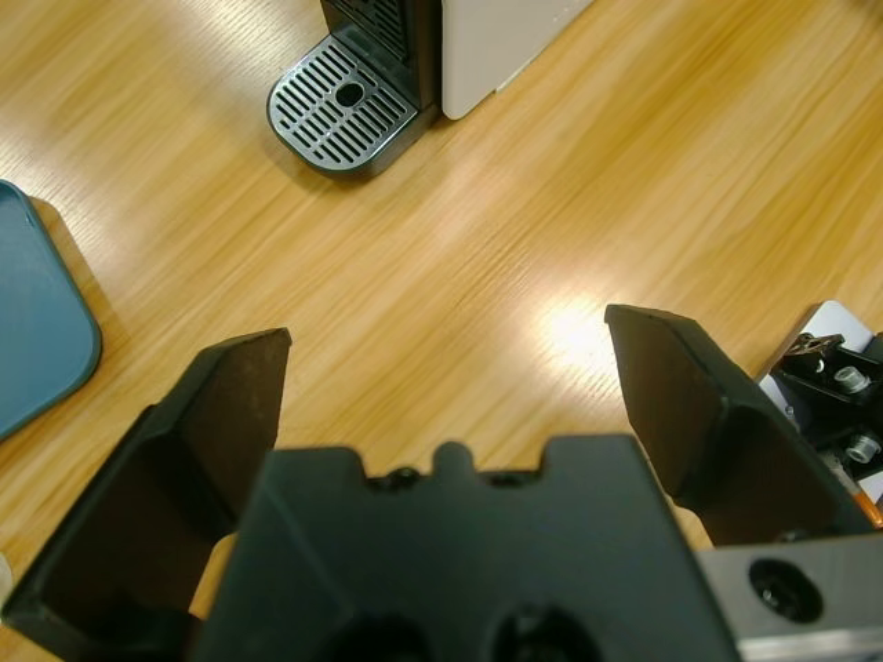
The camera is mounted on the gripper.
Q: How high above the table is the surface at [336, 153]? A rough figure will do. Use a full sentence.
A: Relative to the table, the height of the surface at [336, 153] is 1 in.
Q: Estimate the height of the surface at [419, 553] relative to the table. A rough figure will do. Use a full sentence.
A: Measured up from the table, the surface at [419, 553] is at 9 in.
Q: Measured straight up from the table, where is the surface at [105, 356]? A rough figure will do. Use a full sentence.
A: Measured up from the table, the surface at [105, 356] is at 0 in.
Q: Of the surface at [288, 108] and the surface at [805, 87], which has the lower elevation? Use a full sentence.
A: Of the surface at [288, 108] and the surface at [805, 87], the surface at [805, 87] is lower.
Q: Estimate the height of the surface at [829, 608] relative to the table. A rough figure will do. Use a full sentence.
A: Measured up from the table, the surface at [829, 608] is at 9 in.
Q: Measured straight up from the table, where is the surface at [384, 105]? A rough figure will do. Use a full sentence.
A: Relative to the table, the height of the surface at [384, 105] is 1 in.
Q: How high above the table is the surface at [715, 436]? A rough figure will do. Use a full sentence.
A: The surface at [715, 436] is 8 in above the table.
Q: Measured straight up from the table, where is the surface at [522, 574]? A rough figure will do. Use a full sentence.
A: Relative to the table, the height of the surface at [522, 574] is 9 in.
